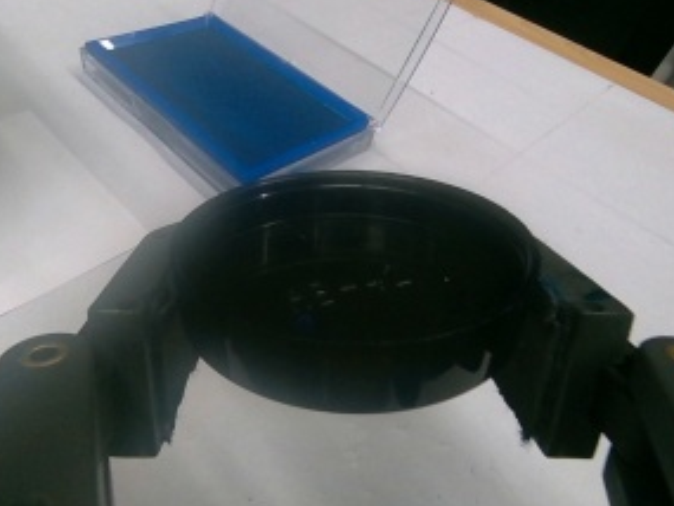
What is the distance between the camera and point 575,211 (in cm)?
26.6

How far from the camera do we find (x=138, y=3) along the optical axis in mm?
331

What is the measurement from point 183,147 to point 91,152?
0.04m

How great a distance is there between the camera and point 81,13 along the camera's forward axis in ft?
1.01

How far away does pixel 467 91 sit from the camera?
33.4cm

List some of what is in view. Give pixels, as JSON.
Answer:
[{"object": "round black cap", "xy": [351, 287]}]

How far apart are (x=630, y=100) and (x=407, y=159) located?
0.20 m

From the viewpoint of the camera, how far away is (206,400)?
158mm

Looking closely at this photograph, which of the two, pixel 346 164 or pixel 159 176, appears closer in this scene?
pixel 159 176

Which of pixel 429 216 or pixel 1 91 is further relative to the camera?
pixel 1 91

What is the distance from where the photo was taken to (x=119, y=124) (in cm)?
24.1

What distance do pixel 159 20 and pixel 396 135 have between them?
0.571 feet

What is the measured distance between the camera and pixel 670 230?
0.27 m

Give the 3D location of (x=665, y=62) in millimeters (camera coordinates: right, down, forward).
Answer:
(886, -517, 1455)

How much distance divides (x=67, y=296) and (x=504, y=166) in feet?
0.73

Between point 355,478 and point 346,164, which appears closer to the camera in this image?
point 355,478

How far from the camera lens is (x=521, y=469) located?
166 millimetres

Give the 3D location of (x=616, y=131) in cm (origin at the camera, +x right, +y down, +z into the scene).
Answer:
(17.4, -7.6, 33.5)
